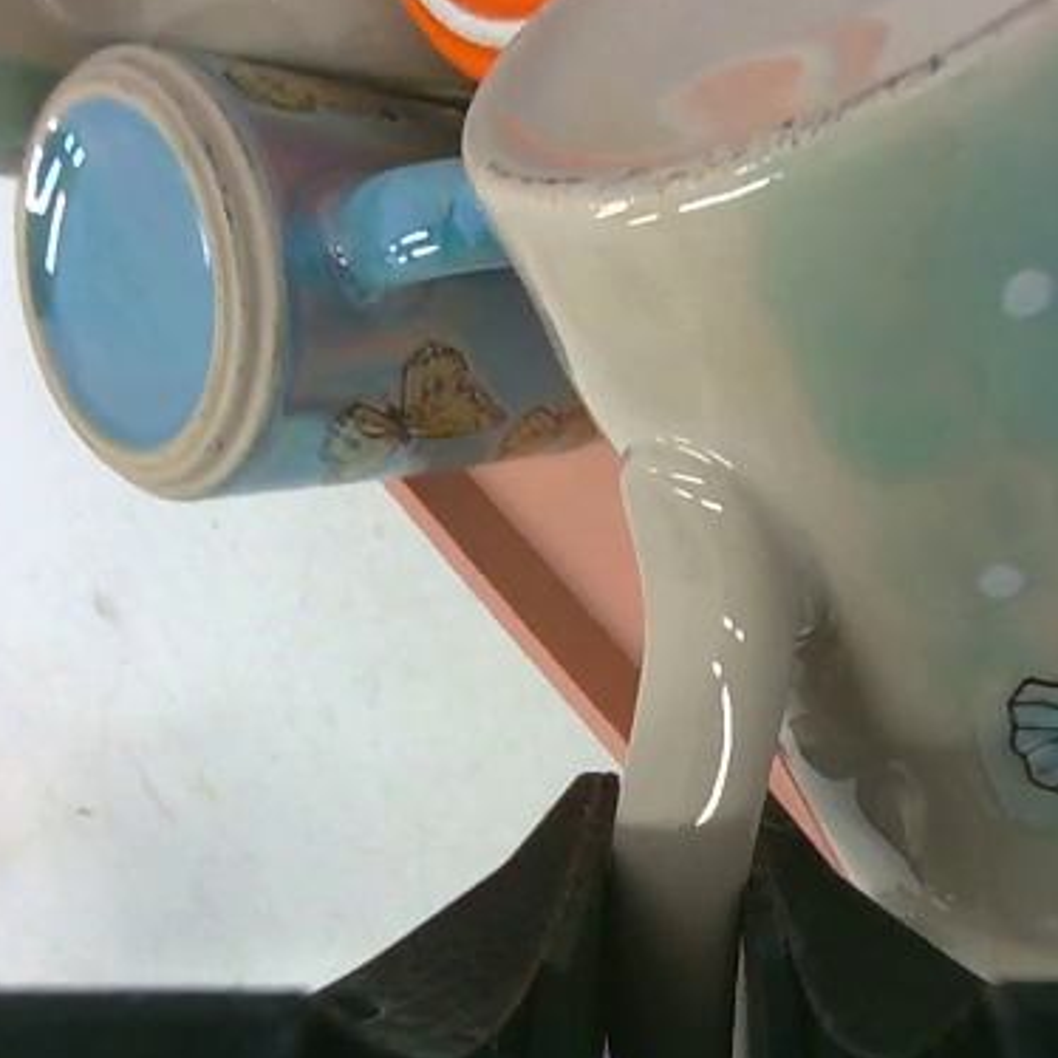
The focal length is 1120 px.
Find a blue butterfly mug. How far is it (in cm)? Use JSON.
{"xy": [270, 289], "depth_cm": 19.2}
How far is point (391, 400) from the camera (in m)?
0.226
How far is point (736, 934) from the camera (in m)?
0.112
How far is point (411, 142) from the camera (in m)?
0.216
